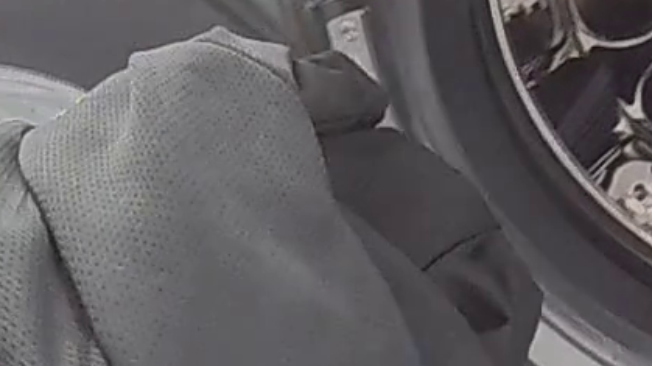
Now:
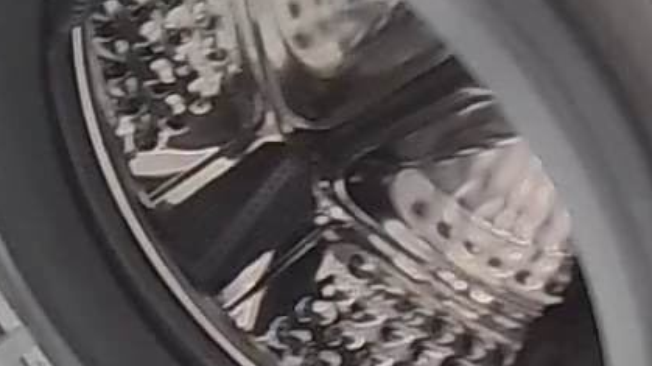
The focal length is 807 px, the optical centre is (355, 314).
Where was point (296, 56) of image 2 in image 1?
out of view
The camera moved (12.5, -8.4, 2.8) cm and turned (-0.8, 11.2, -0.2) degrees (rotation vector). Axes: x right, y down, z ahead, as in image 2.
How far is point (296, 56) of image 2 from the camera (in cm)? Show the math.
Same point in image 1: out of view, so can't triangulate
Depth by eye ≈ 59.9 cm
